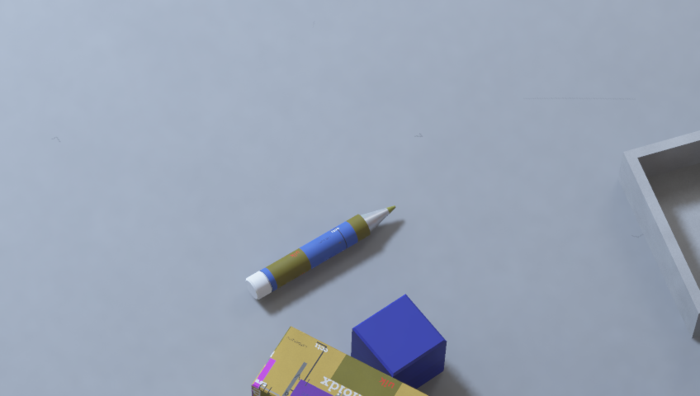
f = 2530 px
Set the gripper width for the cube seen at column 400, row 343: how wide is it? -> 0.04 m
